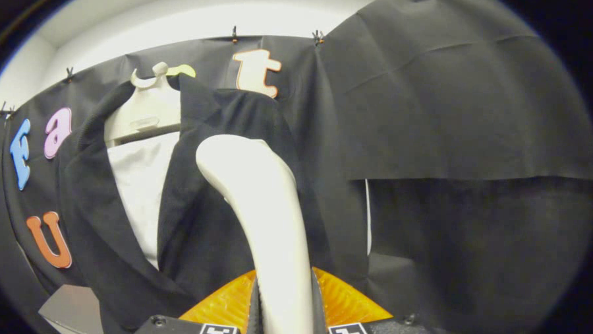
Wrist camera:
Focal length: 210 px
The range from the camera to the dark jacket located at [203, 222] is 22.4 centimeters.
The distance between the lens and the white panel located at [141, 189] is 20.5 centimeters.
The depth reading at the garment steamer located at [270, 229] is 11.5 centimeters.
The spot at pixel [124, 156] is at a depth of 20.4 centimeters.
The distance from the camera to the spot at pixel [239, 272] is 22.4 centimeters.
